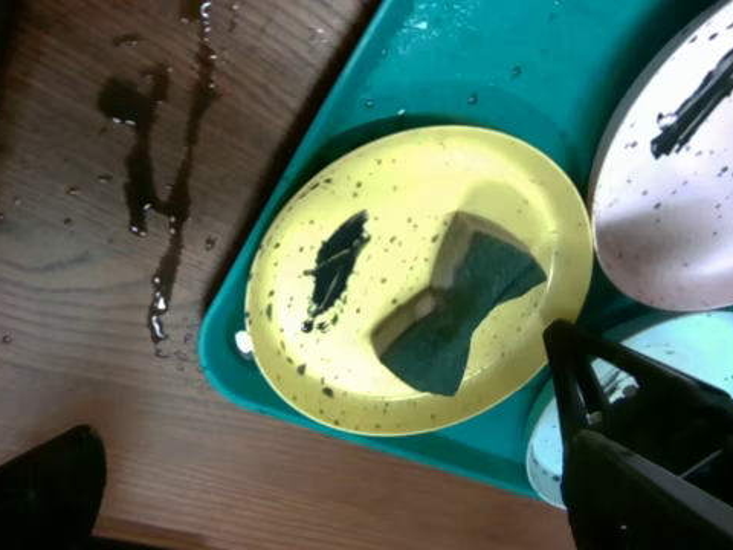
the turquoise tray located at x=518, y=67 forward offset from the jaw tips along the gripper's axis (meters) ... 0.175
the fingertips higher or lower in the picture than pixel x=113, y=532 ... higher
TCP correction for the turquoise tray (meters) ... right 0.085; up 0.059
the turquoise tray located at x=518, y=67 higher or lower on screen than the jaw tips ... higher
